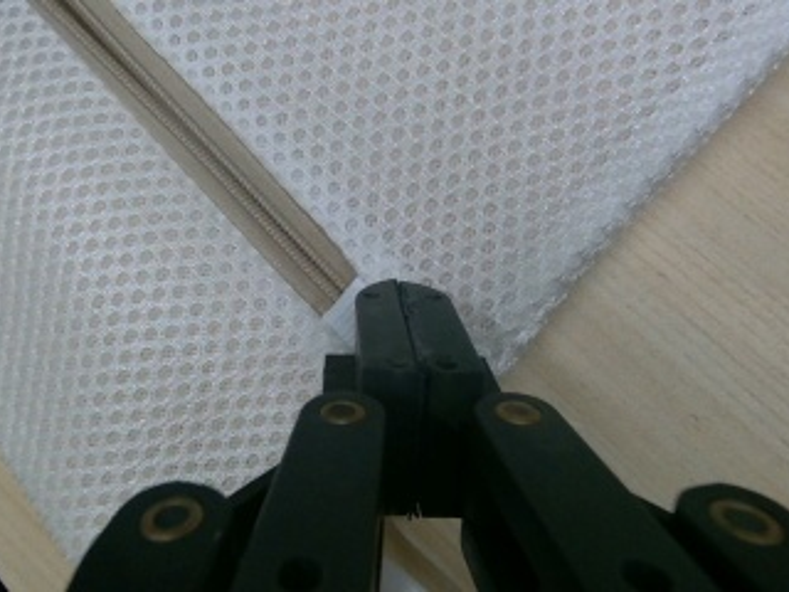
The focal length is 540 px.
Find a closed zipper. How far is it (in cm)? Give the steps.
Location: (200, 149)
Opposite edges: (176, 158), (220, 118)
Span in pixels = √((220 − 176)² + (158 − 118)²) = 59 px
True span ≈ 1.4 cm
Depth = focal length × true span ÷ span in pixels = 540 × 1.4 ÷ 59 = 12.8 cm
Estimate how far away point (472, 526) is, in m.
0.072
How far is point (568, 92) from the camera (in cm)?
11.2
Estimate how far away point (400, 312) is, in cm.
8.6
